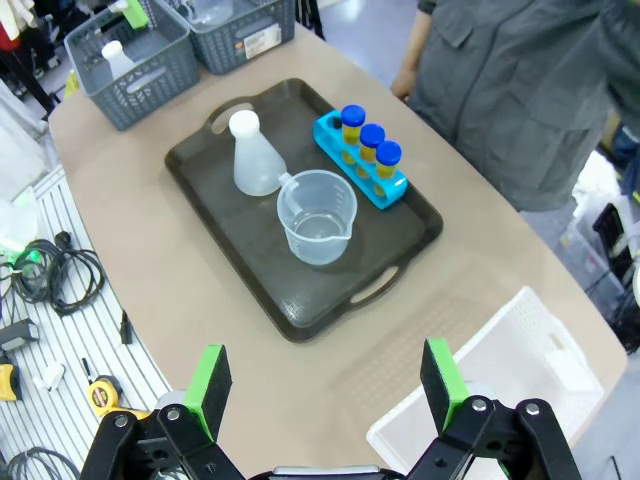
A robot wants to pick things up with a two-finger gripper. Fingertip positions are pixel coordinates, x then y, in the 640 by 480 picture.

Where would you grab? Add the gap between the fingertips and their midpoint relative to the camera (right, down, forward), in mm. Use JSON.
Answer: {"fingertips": [[283, 244], [354, 240]], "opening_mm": 87, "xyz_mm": [-2, -6, 444]}

